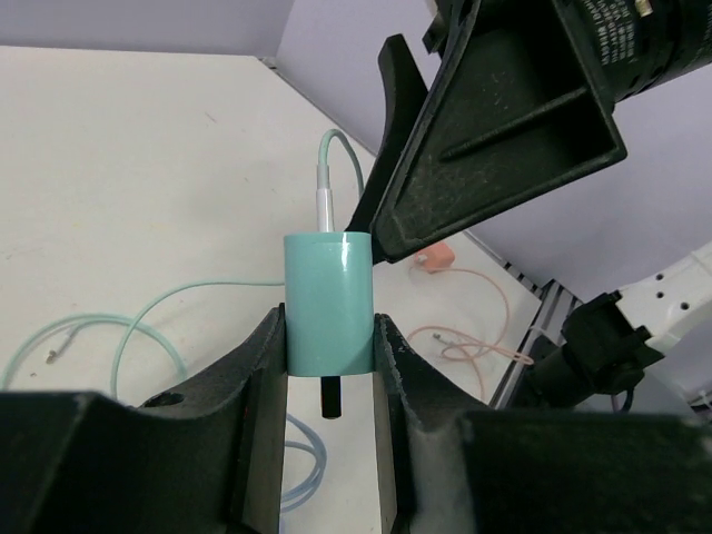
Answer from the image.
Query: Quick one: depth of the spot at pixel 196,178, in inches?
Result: Roughly 20.3 in
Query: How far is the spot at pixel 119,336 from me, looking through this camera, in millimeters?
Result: Roughly 344 mm
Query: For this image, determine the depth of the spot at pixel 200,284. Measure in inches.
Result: Roughly 16.3 in
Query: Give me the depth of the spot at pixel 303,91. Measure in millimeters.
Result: Roughly 898 mm
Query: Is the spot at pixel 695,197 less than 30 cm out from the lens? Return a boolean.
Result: False
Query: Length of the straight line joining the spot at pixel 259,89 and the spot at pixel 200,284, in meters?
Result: Roughly 0.467 m
